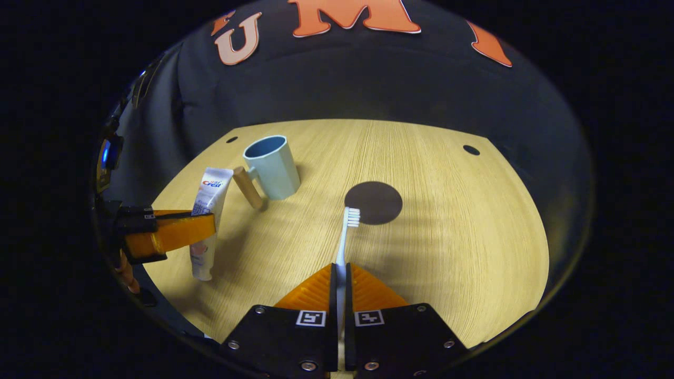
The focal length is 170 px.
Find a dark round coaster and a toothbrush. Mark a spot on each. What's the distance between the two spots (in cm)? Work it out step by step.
Dark round coaster: pixel (373, 196), depth ≈ 25.5 cm
Toothbrush: pixel (352, 212), depth ≈ 17.1 cm
Difference across the image ≈ 4.2 cm
Depth difference = 25.5 - 17.1 = 8.4 cm
Total distance = √(difference across the image² + depth difference²) = √(4.2² + 8.4²) = 9.4 cm
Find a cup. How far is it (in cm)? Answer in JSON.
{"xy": [267, 156], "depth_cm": 20.8}
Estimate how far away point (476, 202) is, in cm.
22.5
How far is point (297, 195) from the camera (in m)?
0.274
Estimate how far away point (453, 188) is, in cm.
25.4
